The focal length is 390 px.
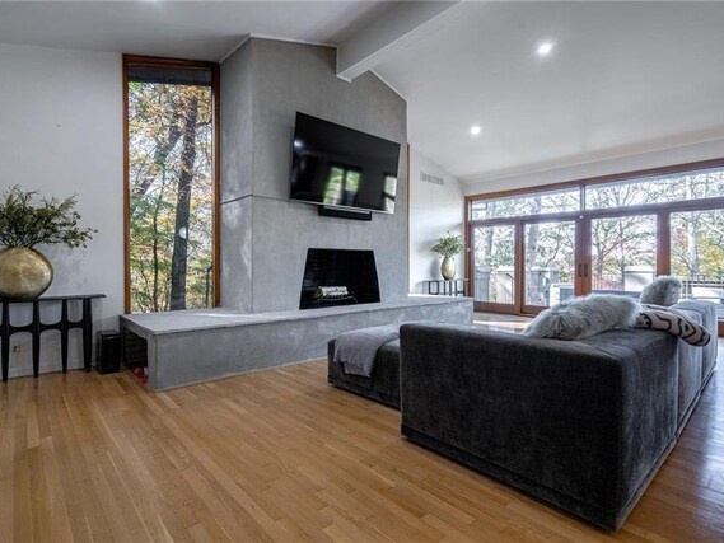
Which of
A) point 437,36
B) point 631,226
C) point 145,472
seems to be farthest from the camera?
point 631,226

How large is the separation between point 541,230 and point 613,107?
2.59m

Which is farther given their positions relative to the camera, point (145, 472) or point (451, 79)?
point (451, 79)

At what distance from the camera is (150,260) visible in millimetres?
4222

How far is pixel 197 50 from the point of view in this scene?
4.23 metres

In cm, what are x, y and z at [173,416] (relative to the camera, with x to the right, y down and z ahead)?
(-129, 99, 262)

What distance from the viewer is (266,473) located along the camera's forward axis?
1.91 m

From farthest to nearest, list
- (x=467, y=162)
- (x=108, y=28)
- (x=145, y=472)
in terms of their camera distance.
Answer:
(x=467, y=162)
(x=108, y=28)
(x=145, y=472)

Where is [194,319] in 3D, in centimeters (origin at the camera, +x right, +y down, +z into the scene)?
(-160, 46, 366)

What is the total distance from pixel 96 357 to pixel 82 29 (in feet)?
10.1

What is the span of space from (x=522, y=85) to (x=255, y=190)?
373cm

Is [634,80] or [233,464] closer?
[233,464]

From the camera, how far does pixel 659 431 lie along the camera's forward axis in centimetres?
187

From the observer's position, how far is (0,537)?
4.76 feet

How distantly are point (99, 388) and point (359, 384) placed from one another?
217cm

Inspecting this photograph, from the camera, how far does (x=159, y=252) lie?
168 inches

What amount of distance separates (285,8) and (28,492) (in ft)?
13.4

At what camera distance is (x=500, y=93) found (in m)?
5.30

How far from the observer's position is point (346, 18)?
13.1 ft

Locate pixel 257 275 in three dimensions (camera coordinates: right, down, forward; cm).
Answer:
(-112, 4, 411)

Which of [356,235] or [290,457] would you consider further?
[356,235]

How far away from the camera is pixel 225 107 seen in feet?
14.9

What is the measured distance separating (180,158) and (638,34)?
510 cm
